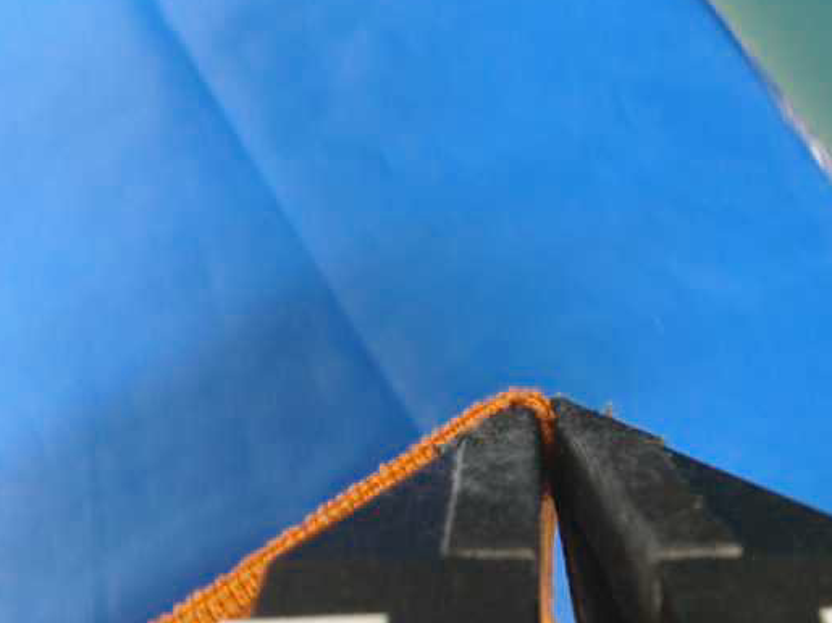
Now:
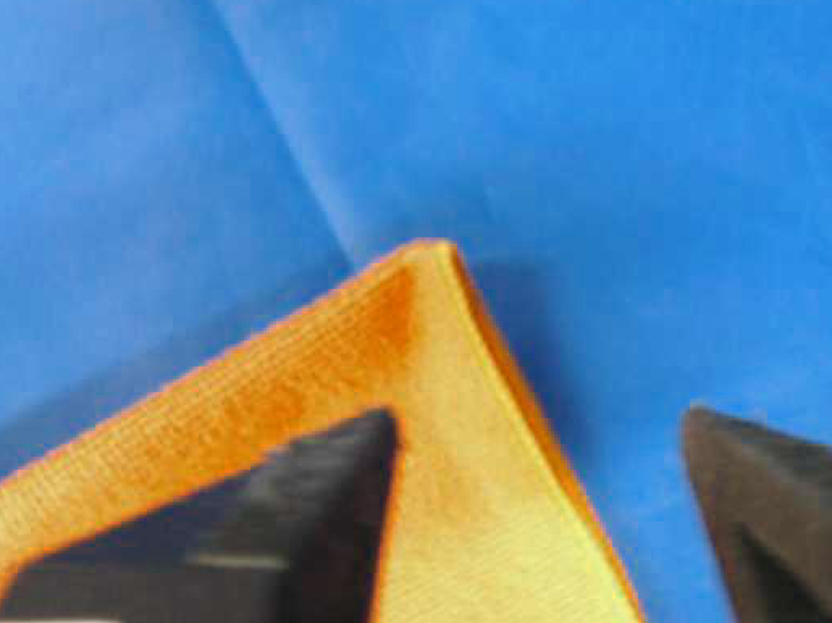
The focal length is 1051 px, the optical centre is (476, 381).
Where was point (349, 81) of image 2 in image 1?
[190, 38]
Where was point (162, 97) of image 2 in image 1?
[51, 61]
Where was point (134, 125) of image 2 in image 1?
[31, 82]
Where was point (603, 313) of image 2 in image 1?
[392, 187]
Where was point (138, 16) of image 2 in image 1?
[30, 6]
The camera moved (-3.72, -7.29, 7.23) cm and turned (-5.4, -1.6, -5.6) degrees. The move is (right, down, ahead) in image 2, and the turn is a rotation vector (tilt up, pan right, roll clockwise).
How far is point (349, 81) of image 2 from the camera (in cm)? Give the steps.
Match in image 1: (190, 38)
Lens distortion: small
With the camera's turn undone = (190, 38) rotated by (5.4, 1.6, 5.6) degrees = (252, -99)
Parallax in y = -99 - 81 = -180 px
Pixels from centre = -99 - 381 = -480 px
Depth = (focal length × move down - pixels from centre × move ahead) / parallax = (1051 × (-7.29) - (-480) × 7.23) / (-180) = (-7661.79 - (-3470.4)) / (-180) = -4191.39 / (-180) = 23.3 cm
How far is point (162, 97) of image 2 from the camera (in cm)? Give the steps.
Match in image 1: (51, 61)
Lens distortion: small
With the camera's turn undone = (51, 61) rotated by (5.4, 1.6, 5.6) degrees = (109, -87)
Parallax in y = -87 - 97 = -184 px
Pixels from centre = -87 - 381 = -468 px
Depth = (focal length × move down - pixels from centre × move ahead) / parallax = (1051 × (-7.29) - (-468) × 7.23) / (-184) = (-7661.79 - (-3383.64)) / (-184) = -4278.15 / (-184) = 23.3 cm
